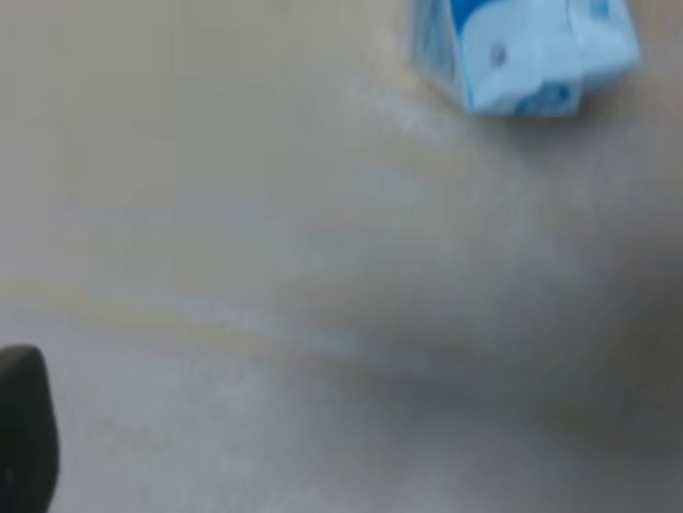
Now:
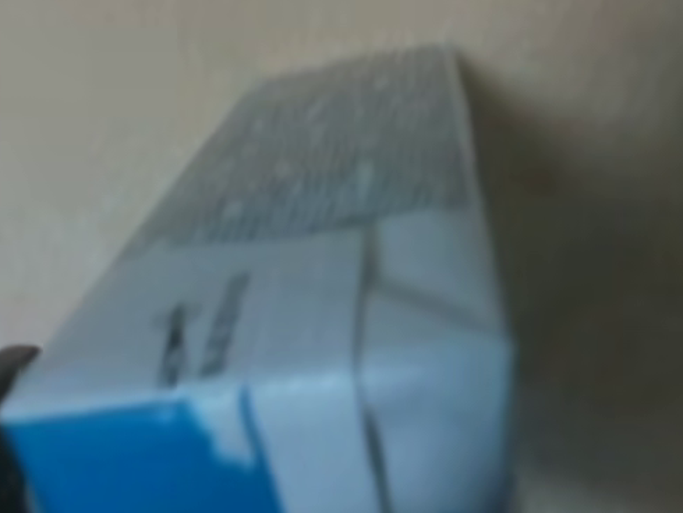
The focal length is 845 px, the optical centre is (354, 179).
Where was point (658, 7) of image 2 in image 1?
out of view
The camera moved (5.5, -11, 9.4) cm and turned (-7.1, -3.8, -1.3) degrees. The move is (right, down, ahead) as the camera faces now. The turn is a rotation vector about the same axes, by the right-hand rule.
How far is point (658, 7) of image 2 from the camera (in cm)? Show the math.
In image 1: out of view, so can't triangulate
Estimated depth ≈ 14.7 cm
